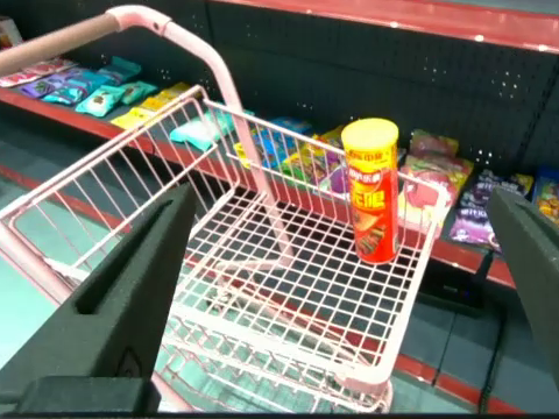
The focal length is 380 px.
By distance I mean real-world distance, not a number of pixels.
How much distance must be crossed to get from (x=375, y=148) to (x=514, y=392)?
802 millimetres

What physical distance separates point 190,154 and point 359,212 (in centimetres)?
61.0

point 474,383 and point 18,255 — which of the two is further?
point 474,383

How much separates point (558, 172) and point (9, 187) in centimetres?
211.9

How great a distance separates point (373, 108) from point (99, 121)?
30.37 inches

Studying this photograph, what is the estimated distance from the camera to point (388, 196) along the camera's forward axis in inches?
18.82

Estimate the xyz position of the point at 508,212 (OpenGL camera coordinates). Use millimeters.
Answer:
(68, -1, -106)

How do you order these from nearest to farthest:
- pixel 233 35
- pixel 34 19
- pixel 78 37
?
pixel 78 37
pixel 233 35
pixel 34 19

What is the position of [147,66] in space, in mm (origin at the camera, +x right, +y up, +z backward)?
(-433, 473, -1315)

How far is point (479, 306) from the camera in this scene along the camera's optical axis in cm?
97.4

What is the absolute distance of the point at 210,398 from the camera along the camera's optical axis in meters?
1.00

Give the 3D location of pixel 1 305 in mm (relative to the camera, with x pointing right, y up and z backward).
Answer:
(-925, -324, -1360)

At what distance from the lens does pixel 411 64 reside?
2.693ft

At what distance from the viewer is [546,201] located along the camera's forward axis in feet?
2.33

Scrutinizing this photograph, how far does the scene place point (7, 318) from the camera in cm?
132.3

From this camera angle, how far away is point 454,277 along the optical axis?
1.04 m

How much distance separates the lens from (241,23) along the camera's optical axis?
0.99 meters

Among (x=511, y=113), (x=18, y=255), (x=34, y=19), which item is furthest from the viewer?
(x=34, y=19)

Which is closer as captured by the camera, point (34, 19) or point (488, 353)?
point (488, 353)

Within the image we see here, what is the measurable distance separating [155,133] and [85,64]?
2.164ft

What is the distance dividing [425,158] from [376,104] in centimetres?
18.3

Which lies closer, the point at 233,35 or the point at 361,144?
the point at 361,144

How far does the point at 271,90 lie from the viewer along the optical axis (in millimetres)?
1070
